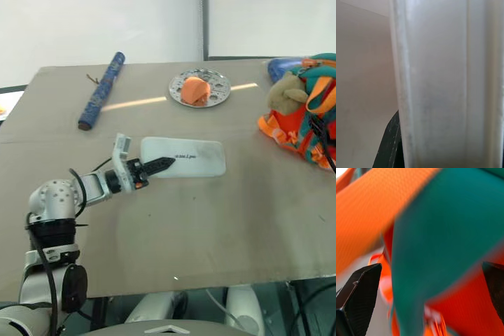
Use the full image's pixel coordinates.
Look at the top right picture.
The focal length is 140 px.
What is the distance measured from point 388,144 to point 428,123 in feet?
0.075

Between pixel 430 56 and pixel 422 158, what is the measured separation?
4.5 cm

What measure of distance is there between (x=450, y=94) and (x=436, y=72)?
11mm

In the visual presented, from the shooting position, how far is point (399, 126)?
2.81 inches

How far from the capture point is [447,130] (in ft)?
0.186

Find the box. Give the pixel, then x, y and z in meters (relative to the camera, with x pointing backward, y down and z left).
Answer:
[450,84], at (-0.055, 0.000, -0.013)

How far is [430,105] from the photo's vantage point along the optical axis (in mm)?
56

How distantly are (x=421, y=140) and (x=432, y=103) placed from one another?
17 millimetres

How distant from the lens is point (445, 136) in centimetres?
5.7

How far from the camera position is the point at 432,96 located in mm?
56

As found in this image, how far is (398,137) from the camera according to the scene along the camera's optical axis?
0.067m

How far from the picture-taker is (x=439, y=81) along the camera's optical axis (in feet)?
0.182

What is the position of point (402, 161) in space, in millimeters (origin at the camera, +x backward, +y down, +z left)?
(-64, 36, 8)

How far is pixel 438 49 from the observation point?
0.055m

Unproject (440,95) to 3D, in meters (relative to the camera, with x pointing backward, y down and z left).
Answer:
(-0.056, 0.005, -0.008)
